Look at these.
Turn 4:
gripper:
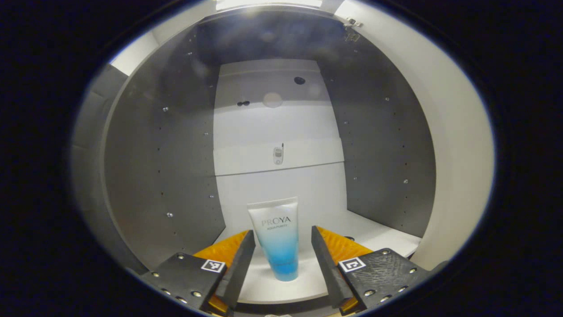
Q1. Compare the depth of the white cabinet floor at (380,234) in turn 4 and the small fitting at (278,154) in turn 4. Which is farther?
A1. The small fitting

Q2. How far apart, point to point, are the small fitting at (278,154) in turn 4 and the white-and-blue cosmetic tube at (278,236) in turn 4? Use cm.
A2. 29 centimeters

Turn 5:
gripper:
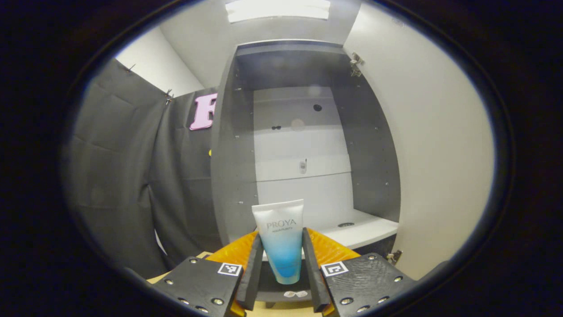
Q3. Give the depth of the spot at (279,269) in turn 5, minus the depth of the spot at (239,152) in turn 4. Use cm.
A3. -28 centimeters

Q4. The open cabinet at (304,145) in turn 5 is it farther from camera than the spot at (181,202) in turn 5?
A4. Nope

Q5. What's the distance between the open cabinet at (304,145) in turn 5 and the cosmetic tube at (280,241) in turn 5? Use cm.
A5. 34 centimeters

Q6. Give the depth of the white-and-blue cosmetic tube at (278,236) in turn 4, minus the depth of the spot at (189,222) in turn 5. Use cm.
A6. -45 centimeters

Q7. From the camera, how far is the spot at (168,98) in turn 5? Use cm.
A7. 74 centimeters

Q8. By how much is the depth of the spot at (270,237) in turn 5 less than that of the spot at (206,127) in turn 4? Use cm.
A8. 22 centimeters

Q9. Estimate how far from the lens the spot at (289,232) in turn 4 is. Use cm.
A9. 13 centimeters

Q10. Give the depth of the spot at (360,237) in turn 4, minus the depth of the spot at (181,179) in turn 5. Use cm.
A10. -40 centimeters

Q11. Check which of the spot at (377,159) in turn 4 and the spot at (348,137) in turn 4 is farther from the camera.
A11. The spot at (348,137) in turn 4

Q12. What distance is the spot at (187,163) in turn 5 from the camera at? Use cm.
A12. 63 centimeters

